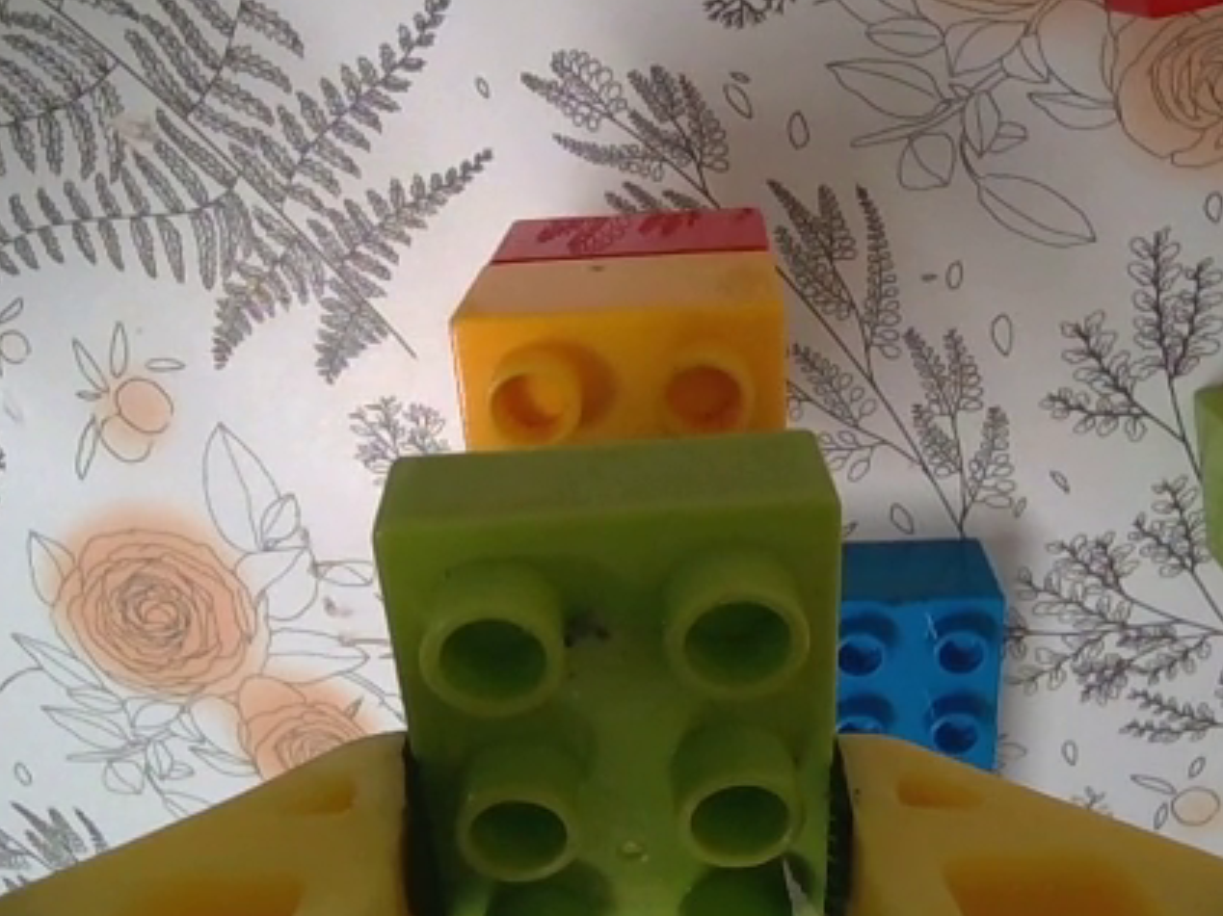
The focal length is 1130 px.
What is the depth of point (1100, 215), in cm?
17.6
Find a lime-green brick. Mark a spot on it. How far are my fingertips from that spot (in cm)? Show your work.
Where the fingertips would meet: at (627, 798), depth: about 9.3 cm
Lime-green brick: at (614, 614), depth: about 7.8 cm
Forward = object depth - fingertip depth = 7.8 - 9.3 = -1.5 cm
Right of the fingertips: about -0.1 cm
Down from the fingertips: about -1.9 cm
Distance = sqrt(forward^2 + right^2 + down^2) = sqrt((-1.5)^2 + (-0.1)^2 + (-1.9)^2) = 2.4 cm
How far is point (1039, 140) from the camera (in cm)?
17.2
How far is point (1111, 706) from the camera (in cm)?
20.9
